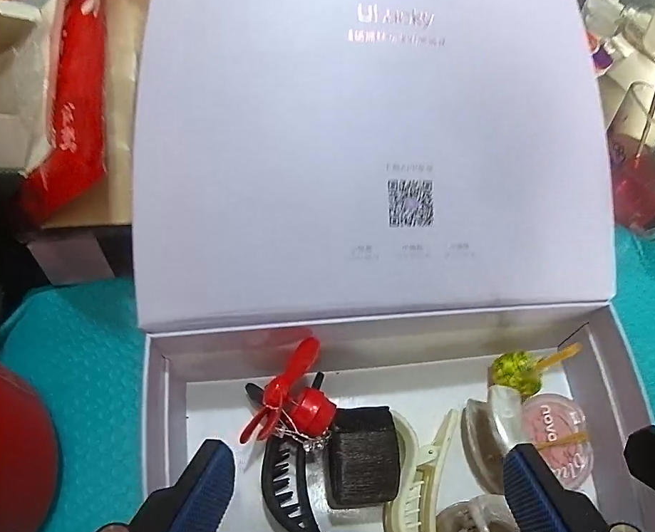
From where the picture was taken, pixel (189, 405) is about 0.198 m away.
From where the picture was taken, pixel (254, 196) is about 0.166 m away.
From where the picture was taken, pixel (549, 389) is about 0.216 m away.
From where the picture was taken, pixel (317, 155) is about 0.169 m away.
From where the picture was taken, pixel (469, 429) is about 0.198 m away.
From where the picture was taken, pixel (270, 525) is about 0.170 m away.
